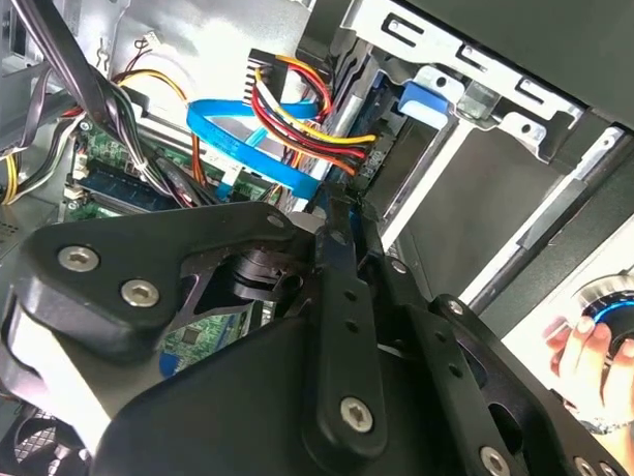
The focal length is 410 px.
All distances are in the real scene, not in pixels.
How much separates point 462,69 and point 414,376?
0.298ft

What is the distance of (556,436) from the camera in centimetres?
8.4

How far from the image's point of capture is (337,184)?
0.16 m

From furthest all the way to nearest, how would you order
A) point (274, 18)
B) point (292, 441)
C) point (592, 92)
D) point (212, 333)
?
point (212, 333)
point (274, 18)
point (592, 92)
point (292, 441)

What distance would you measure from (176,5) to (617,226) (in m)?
0.27

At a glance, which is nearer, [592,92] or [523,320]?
[592,92]

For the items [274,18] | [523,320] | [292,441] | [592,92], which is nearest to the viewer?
[292,441]

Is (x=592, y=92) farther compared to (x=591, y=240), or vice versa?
(x=591, y=240)

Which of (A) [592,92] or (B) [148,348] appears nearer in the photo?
(B) [148,348]

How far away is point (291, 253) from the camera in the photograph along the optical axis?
0.11 m

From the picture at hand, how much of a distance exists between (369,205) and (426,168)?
2.6cm

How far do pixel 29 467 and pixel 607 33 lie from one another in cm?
42.2

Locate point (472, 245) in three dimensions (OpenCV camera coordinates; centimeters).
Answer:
(8.3, 0.4, 22.0)

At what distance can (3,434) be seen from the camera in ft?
1.02

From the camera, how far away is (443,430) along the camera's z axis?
71mm

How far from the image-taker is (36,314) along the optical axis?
64 millimetres

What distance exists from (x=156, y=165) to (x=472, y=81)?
0.18 metres

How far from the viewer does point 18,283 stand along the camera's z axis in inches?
2.53

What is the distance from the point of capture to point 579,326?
1.219 feet

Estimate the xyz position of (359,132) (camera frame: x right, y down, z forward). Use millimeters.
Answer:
(16, -40, 155)

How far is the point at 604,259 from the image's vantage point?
14.66 inches

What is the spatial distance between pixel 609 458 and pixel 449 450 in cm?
4.3

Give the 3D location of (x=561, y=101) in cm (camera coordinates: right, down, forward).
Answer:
(7.7, -4.3, 12.8)
